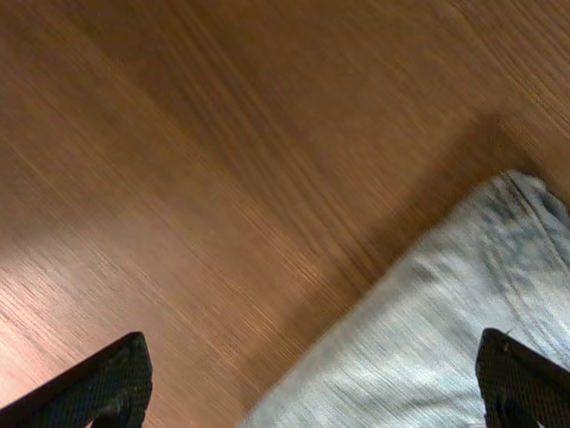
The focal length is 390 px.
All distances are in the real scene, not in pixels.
Pixel 303,382 lies at a distance from pixel 181,176 of about 16.3 cm.
Pixel 70,290 is at a depth of 30.5 cm.
Looking through the camera, pixel 303,382 is about 24.4 cm away.
Between pixel 293,409 and pixel 77,60, the one lying at greater depth is pixel 77,60.
